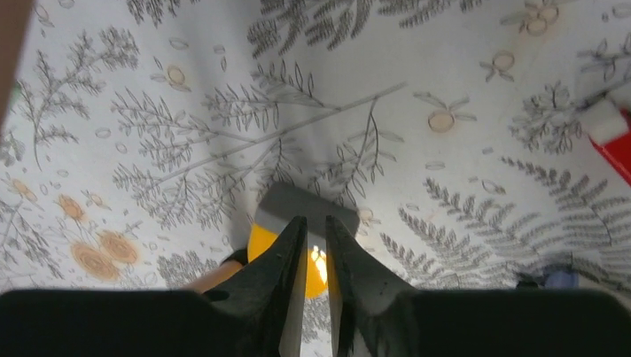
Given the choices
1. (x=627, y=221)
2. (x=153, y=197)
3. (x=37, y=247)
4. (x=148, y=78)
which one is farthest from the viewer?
(x=37, y=247)

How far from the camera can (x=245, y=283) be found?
8.2 centimetres

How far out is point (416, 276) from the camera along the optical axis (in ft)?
0.607

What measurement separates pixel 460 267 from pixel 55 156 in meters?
0.226

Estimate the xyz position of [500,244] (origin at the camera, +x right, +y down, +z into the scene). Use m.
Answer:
(0.077, 0.028, 0.158)

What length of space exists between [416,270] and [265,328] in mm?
130

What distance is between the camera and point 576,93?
116 mm

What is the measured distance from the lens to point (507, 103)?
124mm

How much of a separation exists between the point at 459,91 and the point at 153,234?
0.192 m

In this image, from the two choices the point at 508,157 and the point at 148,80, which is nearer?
the point at 508,157

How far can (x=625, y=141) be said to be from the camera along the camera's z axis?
108 millimetres

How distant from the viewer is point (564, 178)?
13.3cm

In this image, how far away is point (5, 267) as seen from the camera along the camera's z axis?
341mm

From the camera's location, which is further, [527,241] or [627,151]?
[527,241]

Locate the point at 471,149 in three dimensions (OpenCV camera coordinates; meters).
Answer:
(0.056, -0.011, 0.138)

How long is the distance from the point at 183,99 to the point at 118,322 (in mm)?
147

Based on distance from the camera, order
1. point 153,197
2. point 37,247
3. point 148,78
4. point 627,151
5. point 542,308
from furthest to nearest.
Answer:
1. point 37,247
2. point 153,197
3. point 148,78
4. point 627,151
5. point 542,308

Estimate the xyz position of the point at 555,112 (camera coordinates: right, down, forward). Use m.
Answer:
(0.077, -0.021, 0.121)

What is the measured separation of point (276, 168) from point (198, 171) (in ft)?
0.141

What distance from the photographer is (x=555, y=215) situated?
14.3 cm

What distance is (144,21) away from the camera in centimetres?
14.9
